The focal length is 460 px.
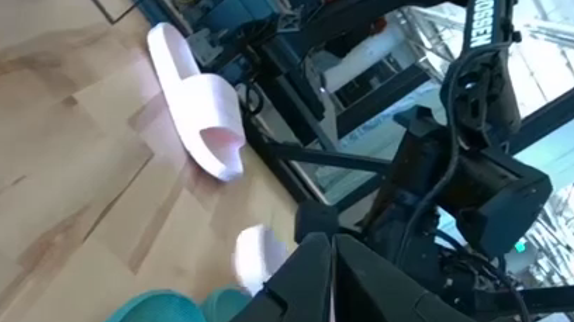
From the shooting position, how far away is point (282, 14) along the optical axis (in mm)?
718

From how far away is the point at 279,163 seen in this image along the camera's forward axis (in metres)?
0.775

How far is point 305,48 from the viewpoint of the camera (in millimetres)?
694

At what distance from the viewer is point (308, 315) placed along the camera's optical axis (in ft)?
0.213

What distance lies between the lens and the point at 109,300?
11.50 inches

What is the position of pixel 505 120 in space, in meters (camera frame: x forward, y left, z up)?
(0.382, -0.184, 0.034)

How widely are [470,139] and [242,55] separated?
1.459 feet

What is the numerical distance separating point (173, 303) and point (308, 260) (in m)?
0.239

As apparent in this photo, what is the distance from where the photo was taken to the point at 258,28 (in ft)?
2.435

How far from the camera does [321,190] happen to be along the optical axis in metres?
0.845

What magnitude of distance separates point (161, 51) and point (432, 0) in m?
0.357

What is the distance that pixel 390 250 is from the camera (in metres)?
0.379

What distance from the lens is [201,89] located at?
1.845 feet

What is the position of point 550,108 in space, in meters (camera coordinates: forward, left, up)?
(0.709, -0.413, 0.081)

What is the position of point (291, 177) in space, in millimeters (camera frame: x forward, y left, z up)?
(783, -9, -29)

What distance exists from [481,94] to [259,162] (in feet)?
1.399

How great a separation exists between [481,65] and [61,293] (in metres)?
0.366
